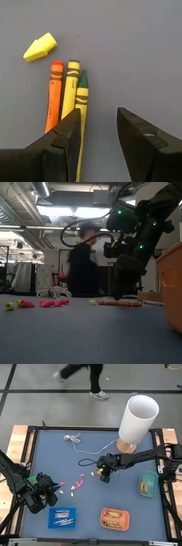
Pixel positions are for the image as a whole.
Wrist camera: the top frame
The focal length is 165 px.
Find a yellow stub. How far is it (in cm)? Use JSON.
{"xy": [40, 47], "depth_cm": 12.1}
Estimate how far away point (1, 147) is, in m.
0.121
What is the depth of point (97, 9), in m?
0.135
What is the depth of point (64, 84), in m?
0.126
